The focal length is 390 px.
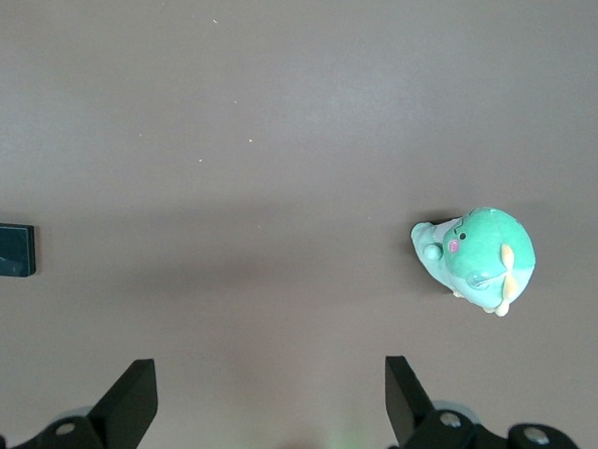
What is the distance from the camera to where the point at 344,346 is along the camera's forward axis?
2.171 ft

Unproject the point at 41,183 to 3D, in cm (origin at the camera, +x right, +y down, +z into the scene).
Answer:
(-40.5, -6.5, 60.6)

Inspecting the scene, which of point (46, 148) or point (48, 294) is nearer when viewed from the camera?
point (46, 148)

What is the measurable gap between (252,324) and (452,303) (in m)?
0.334

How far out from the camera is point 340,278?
0.638 metres

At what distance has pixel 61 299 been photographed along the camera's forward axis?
64.4 centimetres

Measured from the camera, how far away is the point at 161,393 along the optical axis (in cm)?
68.0

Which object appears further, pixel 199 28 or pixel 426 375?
pixel 426 375

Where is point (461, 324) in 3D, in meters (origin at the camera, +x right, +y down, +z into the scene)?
(0.272, 0.168, 0.654)

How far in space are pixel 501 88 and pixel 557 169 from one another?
0.154m

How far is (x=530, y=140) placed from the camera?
0.592 metres

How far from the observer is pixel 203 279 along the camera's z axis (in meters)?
0.638

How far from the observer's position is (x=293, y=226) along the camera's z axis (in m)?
0.621

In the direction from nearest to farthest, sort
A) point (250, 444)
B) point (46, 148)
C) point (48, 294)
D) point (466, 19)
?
point (466, 19), point (46, 148), point (48, 294), point (250, 444)

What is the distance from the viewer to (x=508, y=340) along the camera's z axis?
2.165 feet

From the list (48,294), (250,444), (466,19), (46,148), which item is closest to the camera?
(466,19)

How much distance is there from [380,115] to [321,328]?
0.355m

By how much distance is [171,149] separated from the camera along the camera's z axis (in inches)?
23.46

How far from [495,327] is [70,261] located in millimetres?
715

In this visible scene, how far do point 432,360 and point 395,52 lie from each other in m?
0.502

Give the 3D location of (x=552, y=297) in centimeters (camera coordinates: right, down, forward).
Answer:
(41.9, 12.0, 64.4)

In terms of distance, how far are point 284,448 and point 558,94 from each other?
2.423ft

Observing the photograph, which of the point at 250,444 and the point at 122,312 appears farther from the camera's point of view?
the point at 250,444
